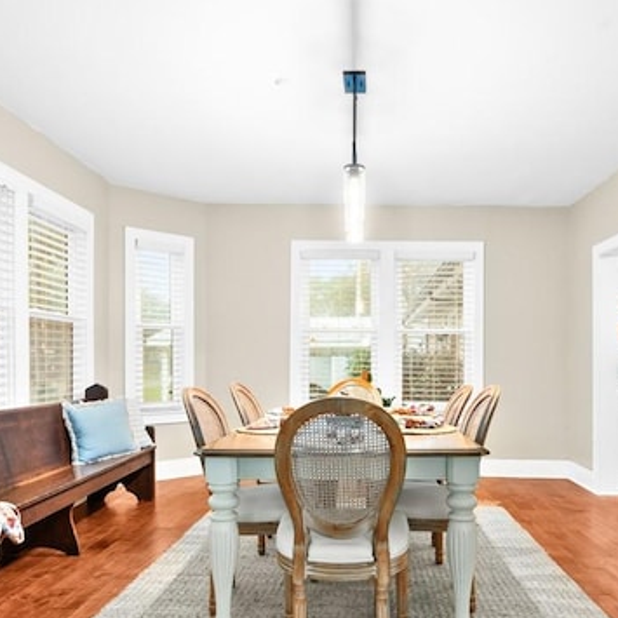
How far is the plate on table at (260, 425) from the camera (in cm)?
280.5
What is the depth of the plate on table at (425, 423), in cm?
278.7
